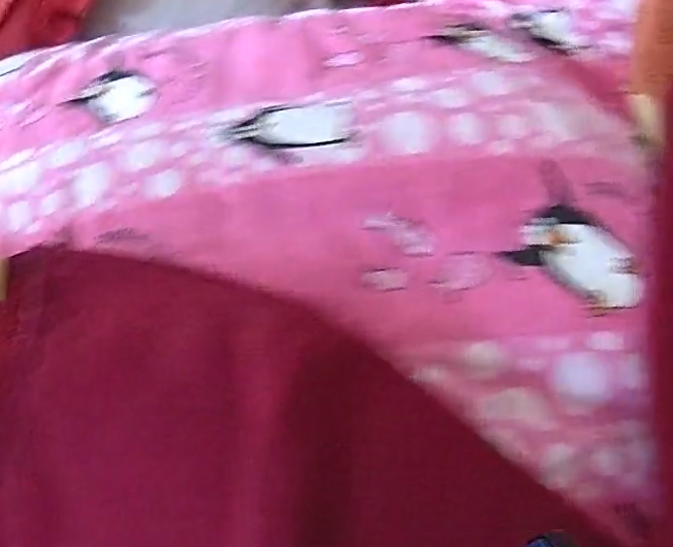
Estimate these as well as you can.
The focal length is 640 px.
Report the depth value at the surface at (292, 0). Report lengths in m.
Roughly 0.638 m from the viewpoint.

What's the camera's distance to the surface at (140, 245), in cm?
It's roughly 23.6 cm from the lens.

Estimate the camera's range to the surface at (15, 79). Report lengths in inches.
Close to 13.3 in.

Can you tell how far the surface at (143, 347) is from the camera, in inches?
I'd estimate 7.8 in.

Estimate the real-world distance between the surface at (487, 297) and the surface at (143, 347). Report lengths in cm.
Approximately 12.0 cm.

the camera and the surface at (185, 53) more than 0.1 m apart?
Yes.

